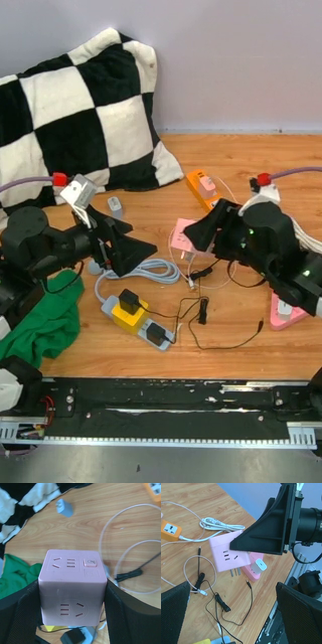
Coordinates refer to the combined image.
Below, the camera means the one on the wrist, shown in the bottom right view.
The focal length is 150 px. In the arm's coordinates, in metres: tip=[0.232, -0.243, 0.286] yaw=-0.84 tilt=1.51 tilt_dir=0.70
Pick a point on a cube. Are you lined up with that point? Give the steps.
Cube: at (228, 555)
Spot straight below the gripper: (185, 632)
Error right in the image ~ 0.013 m
Error up in the image ~ 0.078 m
Image right, in the arm's axes = (cos(yaw), sin(yaw)) = (cos(-0.84), sin(-0.84)) = (0.667, -0.745)
Image up, in the arm's axes = (-sin(yaw), cos(yaw)) = (0.745, 0.667)
Move = error right * image right + error up * image up = 0.013 * (0.667, -0.745) + 0.078 * (0.745, 0.667) = (0.067, 0.042) m
Goal = tip + move = (0.232, -0.243) + (0.067, 0.042) = (0.299, -0.201) m
Length of the move = sqrt(0.067**2 + 0.042**2) = 0.079 m
Lined up (within 0.02 m)? 0.079 >= 0.02, so no
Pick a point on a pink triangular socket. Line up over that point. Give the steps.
Pink triangular socket: at (254, 570)
Spot straight below the gripper: (185, 632)
Error right in the image ~ 0.187 m
Error up in the image ~ 0.212 m
Image right, in the arm's axes = (cos(yaw), sin(yaw)) = (cos(-0.84), sin(-0.84)) = (0.667, -0.745)
Image up, in the arm's axes = (-sin(yaw), cos(yaw)) = (0.745, 0.667)
Move = error right * image right + error up * image up = 0.187 * (0.667, -0.745) + 0.212 * (0.745, 0.667) = (0.283, 0.002) m
Goal = tip + move = (0.232, -0.243) + (0.283, 0.002) = (0.515, -0.241) m
Length of the move = sqrt(0.283**2 + 0.002**2) = 0.283 m
Already lined up (within 0.02 m)? 0.283 >= 0.02, so no
